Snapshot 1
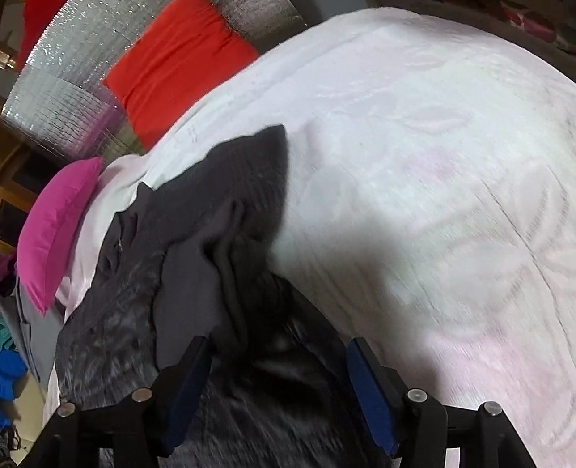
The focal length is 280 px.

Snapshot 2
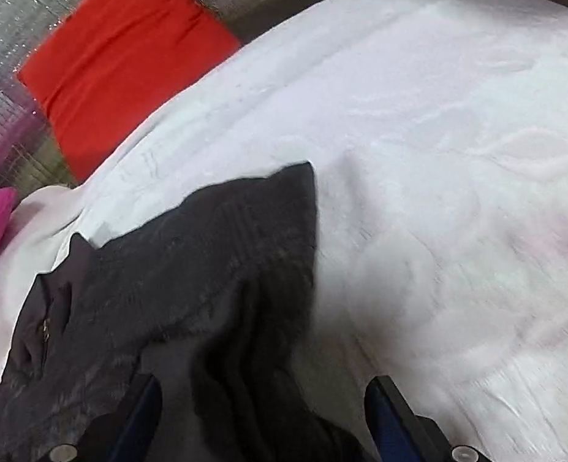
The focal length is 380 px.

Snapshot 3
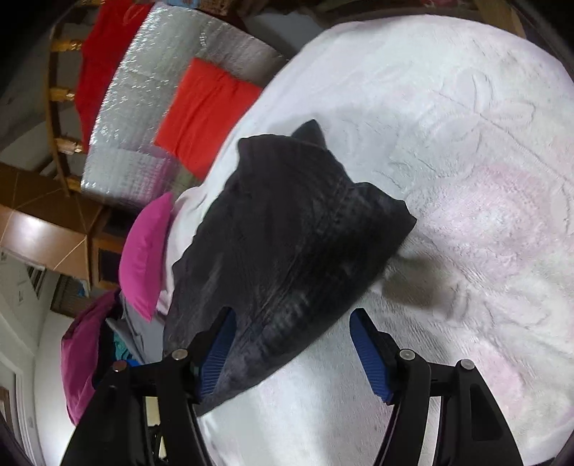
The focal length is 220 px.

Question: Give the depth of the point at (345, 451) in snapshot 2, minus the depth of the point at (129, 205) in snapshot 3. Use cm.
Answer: -78.8 cm

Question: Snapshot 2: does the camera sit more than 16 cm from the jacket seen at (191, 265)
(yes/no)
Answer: yes

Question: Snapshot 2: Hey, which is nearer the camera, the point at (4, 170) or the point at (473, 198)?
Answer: the point at (473, 198)

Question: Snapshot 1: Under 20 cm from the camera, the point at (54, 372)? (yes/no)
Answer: no

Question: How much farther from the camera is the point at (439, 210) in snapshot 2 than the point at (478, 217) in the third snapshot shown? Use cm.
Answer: 8.6 cm

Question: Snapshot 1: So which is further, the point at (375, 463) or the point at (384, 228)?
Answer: the point at (384, 228)

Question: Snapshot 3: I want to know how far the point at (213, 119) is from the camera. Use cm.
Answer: 62.2 cm

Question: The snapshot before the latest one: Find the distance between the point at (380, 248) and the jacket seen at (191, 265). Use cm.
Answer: 10.3 cm

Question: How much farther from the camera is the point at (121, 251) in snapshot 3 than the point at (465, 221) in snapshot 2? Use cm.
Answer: 69.3 cm

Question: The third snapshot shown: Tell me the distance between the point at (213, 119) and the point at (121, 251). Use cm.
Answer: 77.4 cm

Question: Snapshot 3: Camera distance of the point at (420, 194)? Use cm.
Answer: 13.7 cm

